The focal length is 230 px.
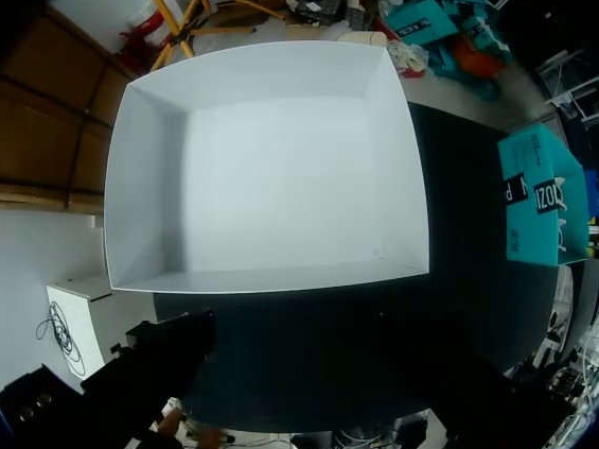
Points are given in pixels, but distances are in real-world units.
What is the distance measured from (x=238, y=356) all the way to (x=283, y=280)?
0.20 metres

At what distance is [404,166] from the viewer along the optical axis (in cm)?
24.3

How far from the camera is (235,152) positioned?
34.5 cm

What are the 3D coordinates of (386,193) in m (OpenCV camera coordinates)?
(0.128, -0.046, 0.310)

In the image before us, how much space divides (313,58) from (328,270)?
29.6cm

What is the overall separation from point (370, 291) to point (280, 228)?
179 millimetres

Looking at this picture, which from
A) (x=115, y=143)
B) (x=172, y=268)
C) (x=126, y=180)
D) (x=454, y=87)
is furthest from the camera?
(x=454, y=87)

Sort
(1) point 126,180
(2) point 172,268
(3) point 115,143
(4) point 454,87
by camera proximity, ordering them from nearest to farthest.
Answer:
1. (3) point 115,143
2. (1) point 126,180
3. (2) point 172,268
4. (4) point 454,87

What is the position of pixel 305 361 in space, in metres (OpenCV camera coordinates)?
(0.013, 0.237, 0.337)

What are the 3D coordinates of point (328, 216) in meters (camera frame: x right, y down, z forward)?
(0.044, -0.013, 0.345)

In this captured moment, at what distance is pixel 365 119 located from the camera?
35.1 cm

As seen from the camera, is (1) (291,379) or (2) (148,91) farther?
(1) (291,379)

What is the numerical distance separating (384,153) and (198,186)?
296 mm

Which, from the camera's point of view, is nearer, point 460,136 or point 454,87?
point 460,136

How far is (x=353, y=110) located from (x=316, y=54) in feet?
0.45

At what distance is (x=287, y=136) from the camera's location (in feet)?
1.14

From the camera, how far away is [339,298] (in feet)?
1.12

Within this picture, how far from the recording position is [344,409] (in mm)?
334

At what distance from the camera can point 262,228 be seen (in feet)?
1.12

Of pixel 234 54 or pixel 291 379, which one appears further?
pixel 291 379

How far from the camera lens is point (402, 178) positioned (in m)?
0.25

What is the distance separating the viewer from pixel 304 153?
1.139ft

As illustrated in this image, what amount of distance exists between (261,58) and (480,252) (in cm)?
52.3
